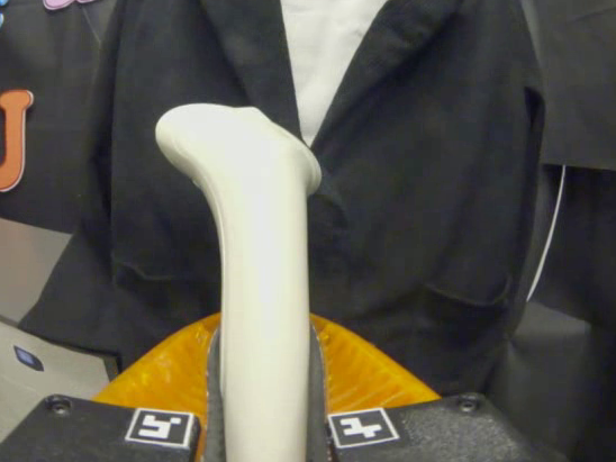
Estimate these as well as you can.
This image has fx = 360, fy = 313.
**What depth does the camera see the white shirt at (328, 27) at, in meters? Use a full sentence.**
Relative to the camera, the white shirt at (328, 27) sits at a depth of 0.251 meters.

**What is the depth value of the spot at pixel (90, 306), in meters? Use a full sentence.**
The spot at pixel (90, 306) sits 0.312 meters from the camera.

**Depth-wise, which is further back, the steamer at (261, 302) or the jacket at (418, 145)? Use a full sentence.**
Of the steamer at (261, 302) and the jacket at (418, 145), the more remote from the camera is the jacket.

